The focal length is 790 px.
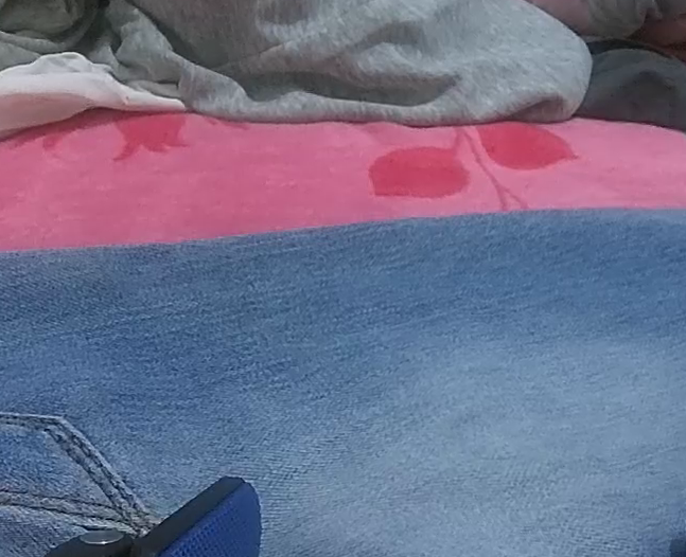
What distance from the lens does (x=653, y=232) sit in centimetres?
26.4

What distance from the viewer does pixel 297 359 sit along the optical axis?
7.94 inches

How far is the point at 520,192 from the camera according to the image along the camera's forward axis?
33.4 centimetres

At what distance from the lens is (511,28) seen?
1.386ft

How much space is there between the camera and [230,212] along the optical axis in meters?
0.29

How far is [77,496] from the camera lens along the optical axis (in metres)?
0.15

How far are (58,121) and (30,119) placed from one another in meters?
0.01

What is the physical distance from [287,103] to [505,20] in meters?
0.14

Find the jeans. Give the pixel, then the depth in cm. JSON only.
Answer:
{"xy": [471, 383], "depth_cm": 19.6}

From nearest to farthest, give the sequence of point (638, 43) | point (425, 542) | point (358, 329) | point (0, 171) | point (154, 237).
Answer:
1. point (425, 542)
2. point (358, 329)
3. point (154, 237)
4. point (0, 171)
5. point (638, 43)

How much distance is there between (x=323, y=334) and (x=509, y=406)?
53 mm

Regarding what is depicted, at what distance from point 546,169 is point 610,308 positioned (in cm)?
14.1

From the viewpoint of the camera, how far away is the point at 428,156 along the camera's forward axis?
351 mm

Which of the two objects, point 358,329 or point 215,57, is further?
point 215,57

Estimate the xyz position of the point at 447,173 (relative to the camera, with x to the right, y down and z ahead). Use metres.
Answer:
(0.045, -0.046, 0.342)

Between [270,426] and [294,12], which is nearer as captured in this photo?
[270,426]

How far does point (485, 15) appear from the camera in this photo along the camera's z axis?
418 millimetres

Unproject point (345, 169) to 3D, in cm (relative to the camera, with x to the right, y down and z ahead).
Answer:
(0.0, -4.5, 33.1)

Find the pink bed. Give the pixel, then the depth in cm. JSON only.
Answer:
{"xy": [216, 203], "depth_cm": 29.7}
